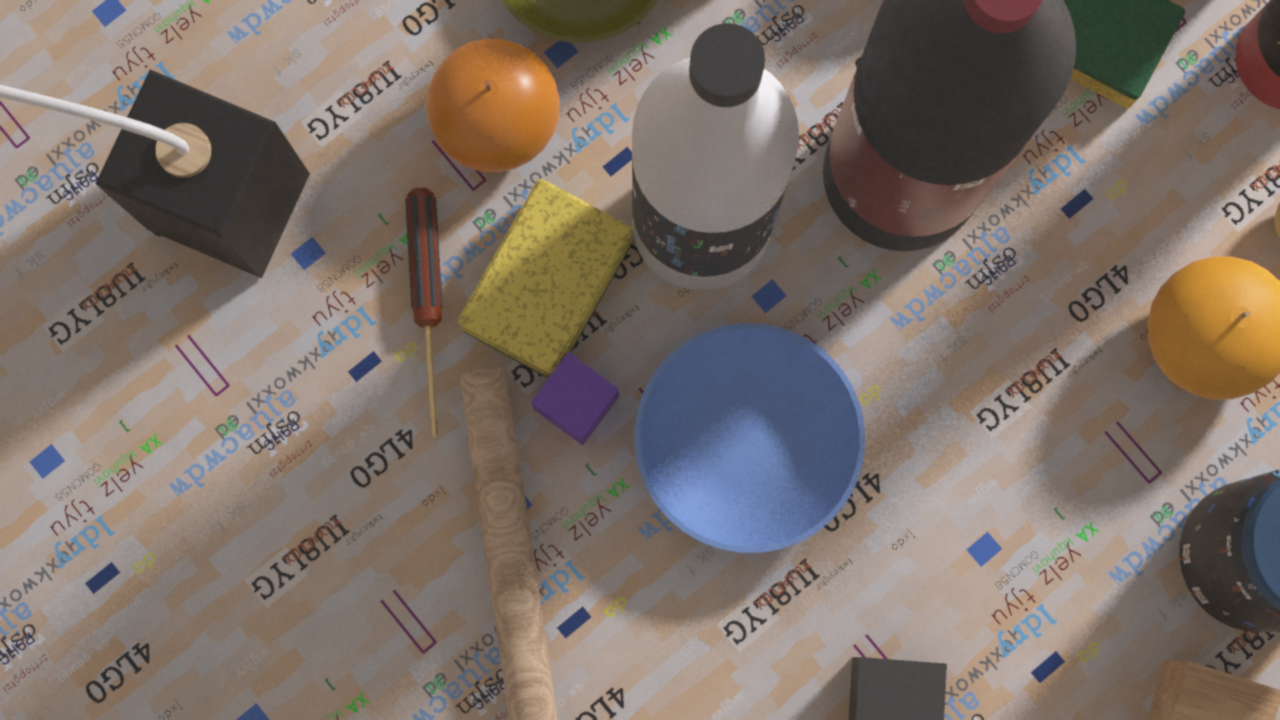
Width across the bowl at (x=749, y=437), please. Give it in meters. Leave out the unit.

0.120

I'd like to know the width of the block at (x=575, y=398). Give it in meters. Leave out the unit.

0.036

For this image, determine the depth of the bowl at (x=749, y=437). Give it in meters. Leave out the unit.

1.073

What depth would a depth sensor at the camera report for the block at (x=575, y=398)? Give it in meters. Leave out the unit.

1.046

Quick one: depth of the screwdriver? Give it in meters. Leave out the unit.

1.073

